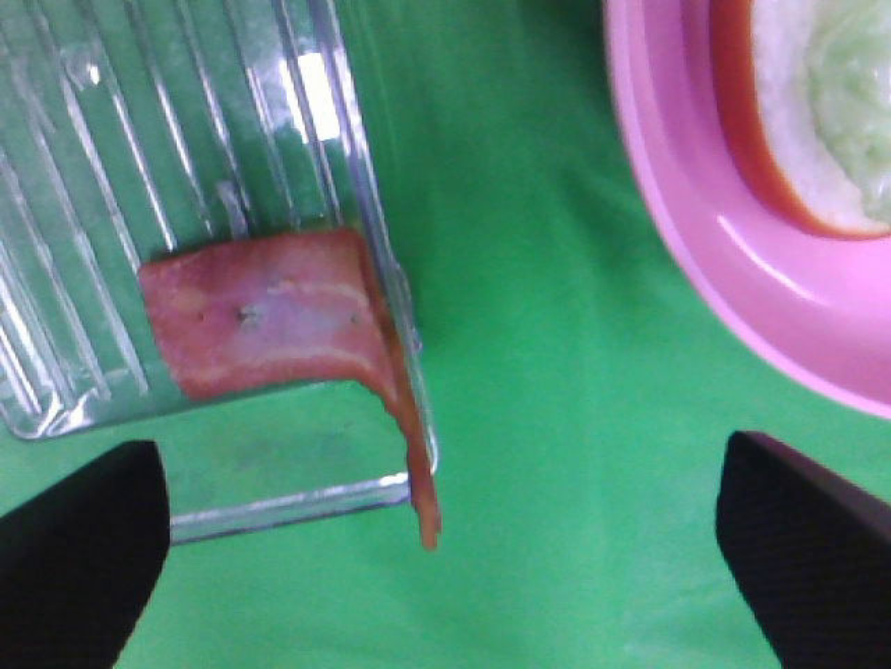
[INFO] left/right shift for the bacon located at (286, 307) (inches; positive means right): -1.6
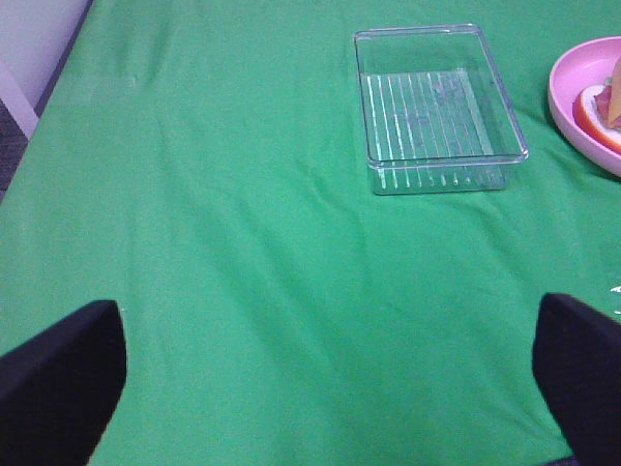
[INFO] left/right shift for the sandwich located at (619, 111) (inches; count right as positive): 10.5
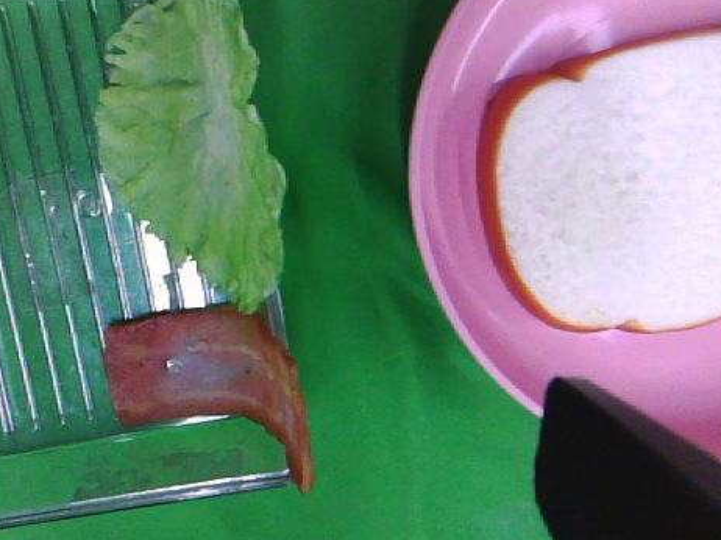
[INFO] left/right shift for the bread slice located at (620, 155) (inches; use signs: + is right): 5.0
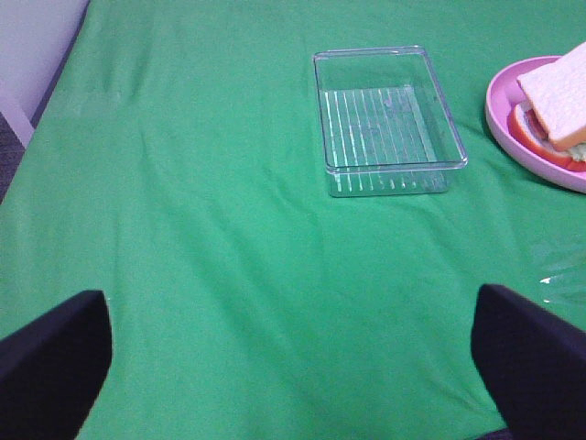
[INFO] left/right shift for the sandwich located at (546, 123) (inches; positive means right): 10.5
